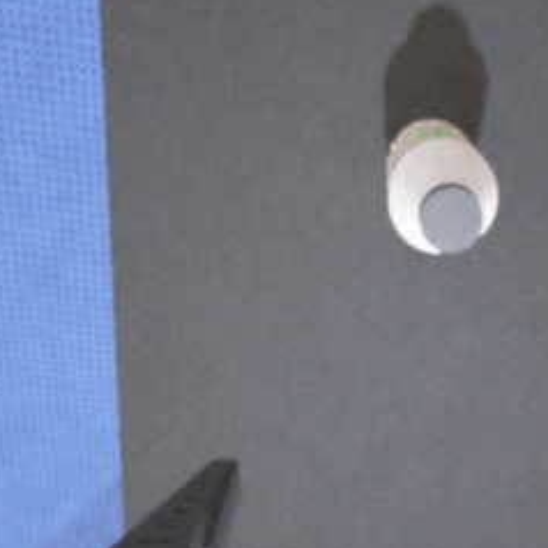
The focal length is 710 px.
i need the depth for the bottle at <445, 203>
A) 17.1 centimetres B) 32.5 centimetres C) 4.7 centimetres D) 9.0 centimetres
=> B) 32.5 centimetres
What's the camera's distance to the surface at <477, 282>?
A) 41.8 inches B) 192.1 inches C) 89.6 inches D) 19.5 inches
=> D) 19.5 inches
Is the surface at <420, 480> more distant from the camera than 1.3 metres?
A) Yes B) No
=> B) No
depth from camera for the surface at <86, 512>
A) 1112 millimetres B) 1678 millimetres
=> B) 1678 millimetres
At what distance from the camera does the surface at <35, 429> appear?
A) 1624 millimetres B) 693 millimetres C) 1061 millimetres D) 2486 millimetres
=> A) 1624 millimetres
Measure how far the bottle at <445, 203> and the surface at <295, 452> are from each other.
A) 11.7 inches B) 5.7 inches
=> A) 11.7 inches
